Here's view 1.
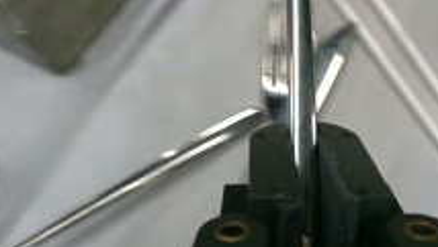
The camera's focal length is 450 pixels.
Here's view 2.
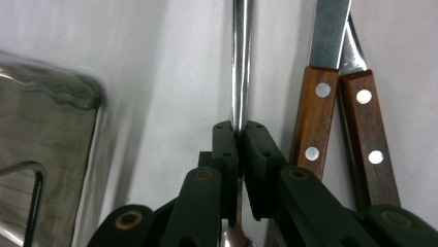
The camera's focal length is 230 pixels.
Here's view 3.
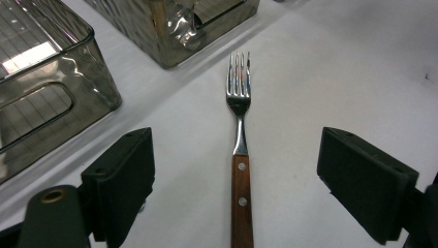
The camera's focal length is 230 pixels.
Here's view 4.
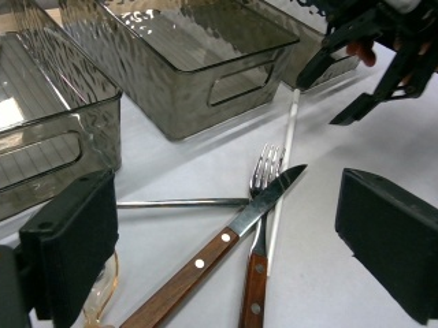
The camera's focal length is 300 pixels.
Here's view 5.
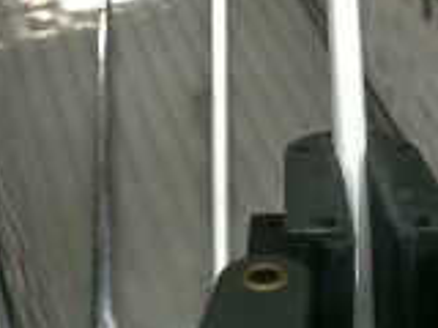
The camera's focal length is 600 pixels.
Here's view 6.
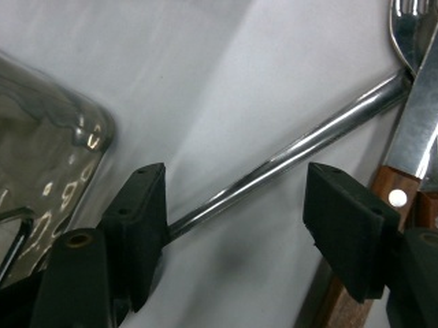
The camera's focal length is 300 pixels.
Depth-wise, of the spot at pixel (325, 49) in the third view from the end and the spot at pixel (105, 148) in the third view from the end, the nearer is the spot at pixel (105, 148) in the third view from the end.
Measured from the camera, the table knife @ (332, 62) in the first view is 210 millimetres away.
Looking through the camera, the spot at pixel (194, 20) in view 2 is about 105 millimetres away.
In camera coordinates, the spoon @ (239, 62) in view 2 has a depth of 101 millimetres.
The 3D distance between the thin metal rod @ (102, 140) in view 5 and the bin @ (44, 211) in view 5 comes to 35 millimetres.
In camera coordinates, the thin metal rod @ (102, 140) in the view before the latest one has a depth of 243 millimetres.
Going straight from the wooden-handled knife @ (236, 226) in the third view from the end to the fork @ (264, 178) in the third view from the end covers 64 millimetres.
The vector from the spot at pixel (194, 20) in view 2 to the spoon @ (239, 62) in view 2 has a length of 30 millimetres.
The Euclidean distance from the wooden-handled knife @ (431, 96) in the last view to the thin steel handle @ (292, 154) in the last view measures 52 millimetres.
